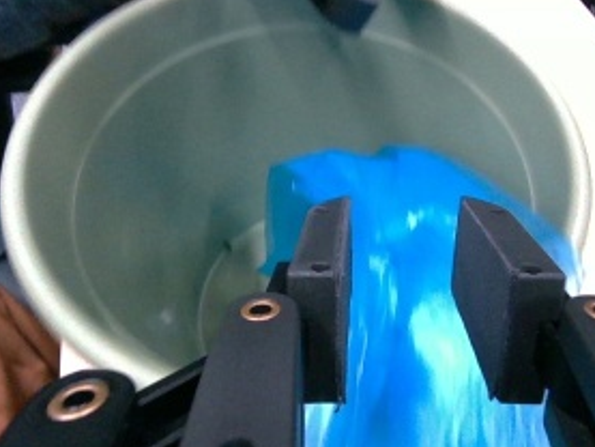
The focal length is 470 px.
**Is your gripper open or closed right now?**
My gripper is open, with a gap between its two fingers.

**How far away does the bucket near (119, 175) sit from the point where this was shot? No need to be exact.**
237 millimeters

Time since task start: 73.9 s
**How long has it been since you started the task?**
73.9 seconds

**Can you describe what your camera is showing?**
My dark gripper fingers are over a round, greyish-green container, with shiny blue plastic between and beneath them.

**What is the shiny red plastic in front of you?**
The shiny plastic is blue, not red.

